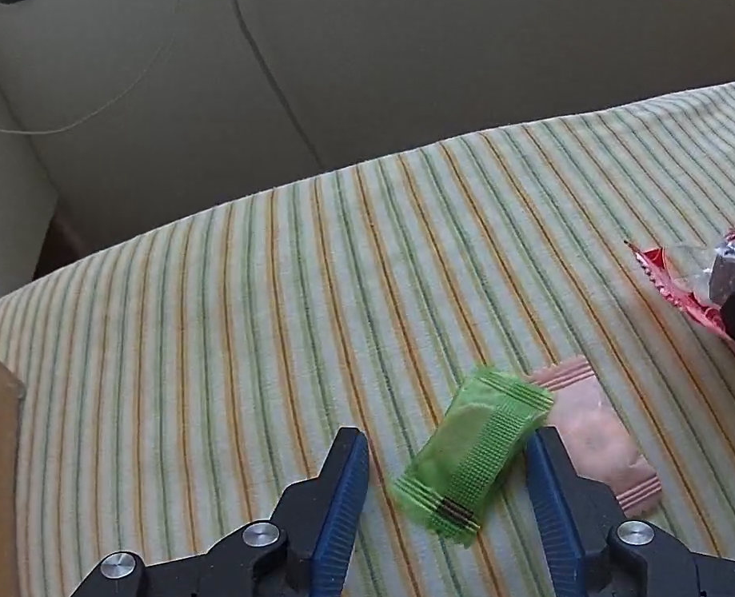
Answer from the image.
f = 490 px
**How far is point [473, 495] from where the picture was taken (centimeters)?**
11.1 cm, roughly.

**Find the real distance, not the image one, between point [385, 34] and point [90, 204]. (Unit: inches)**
~15.8 in

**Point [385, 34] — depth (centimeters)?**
47.0 cm.

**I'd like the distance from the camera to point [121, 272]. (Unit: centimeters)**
The camera is 19.3 cm from point [121, 272].

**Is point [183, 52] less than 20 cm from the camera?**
No

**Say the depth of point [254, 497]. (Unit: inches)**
Maybe 4.9 in.

